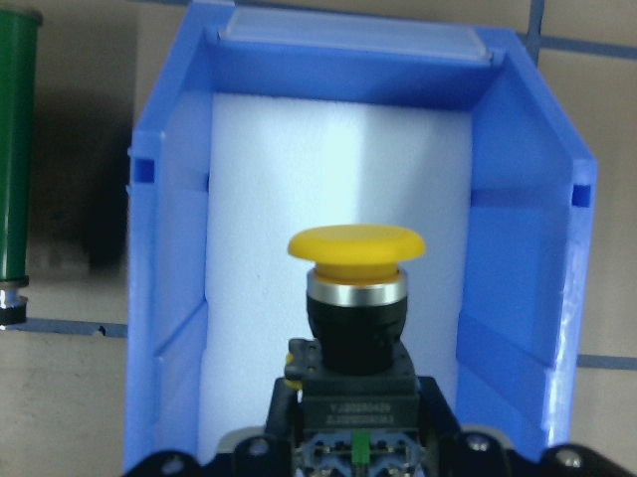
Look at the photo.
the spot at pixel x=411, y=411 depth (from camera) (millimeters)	134
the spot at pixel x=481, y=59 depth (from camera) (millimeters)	271
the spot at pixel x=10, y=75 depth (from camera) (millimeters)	251
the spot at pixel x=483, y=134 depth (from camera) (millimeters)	297
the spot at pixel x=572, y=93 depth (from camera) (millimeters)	344
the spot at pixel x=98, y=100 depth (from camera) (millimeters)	321
